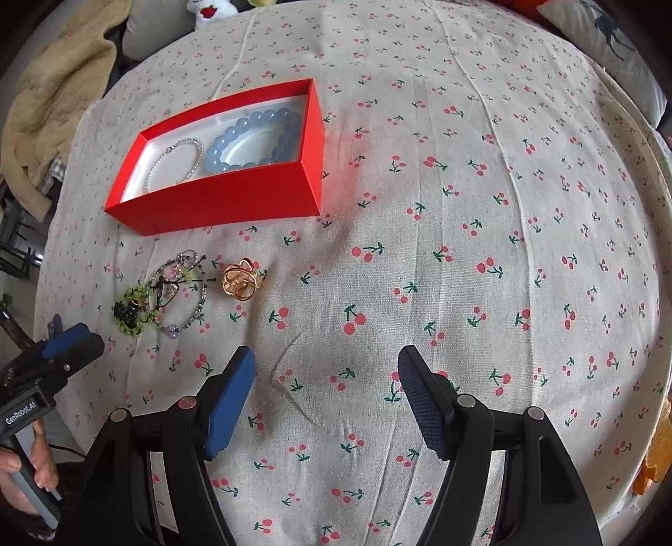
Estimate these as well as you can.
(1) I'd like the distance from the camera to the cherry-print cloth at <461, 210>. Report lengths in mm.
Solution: 153 millimetres
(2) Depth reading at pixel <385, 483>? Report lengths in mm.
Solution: 113 millimetres
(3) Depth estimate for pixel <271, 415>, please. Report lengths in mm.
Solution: 135 millimetres
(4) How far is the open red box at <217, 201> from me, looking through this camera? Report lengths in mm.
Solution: 157 millimetres
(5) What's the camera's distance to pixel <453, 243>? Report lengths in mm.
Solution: 149 millimetres
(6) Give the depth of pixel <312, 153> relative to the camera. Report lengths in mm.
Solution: 149 millimetres
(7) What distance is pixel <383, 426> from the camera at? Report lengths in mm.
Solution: 123 millimetres
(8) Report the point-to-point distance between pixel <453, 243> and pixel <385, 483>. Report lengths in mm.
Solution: 152 millimetres
